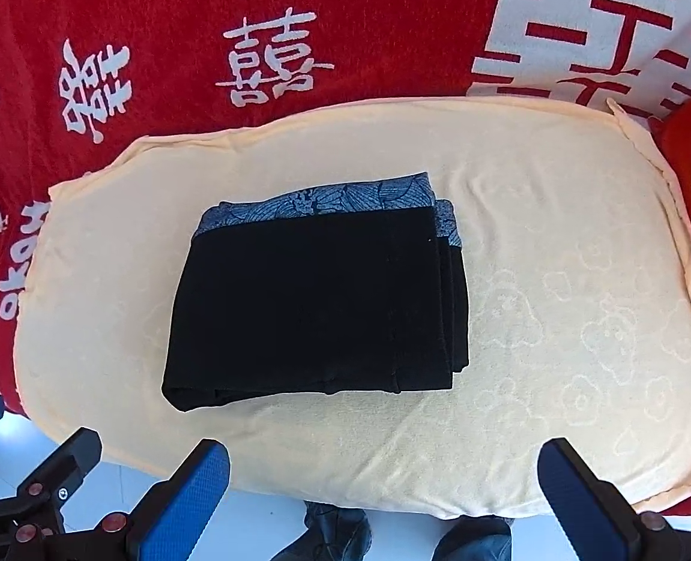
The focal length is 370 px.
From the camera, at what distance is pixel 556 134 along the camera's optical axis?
1.308 feet

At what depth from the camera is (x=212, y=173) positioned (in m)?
0.530

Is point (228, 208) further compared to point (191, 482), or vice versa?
point (228, 208)

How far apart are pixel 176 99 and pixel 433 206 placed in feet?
1.485

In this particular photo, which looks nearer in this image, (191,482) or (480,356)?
(191,482)

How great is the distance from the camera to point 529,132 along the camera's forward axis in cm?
40.8

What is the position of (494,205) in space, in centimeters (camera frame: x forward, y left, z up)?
(38.2, -16.2, 8.7)

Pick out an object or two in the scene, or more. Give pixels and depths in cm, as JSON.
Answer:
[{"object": "cream cloth", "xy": [571, 318], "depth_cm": 31.9}]

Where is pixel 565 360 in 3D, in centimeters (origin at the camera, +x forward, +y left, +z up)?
(30.9, -21.3, -7.2)

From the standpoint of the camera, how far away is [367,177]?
439mm

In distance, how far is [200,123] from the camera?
54.0 cm

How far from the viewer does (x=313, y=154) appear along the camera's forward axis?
0.478 metres

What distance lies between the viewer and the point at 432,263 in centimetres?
30.3

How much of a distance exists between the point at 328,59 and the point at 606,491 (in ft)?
1.643

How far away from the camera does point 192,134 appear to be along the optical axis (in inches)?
21.87

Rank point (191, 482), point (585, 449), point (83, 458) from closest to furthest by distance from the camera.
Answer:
point (191, 482) < point (83, 458) < point (585, 449)

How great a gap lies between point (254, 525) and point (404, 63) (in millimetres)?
1033
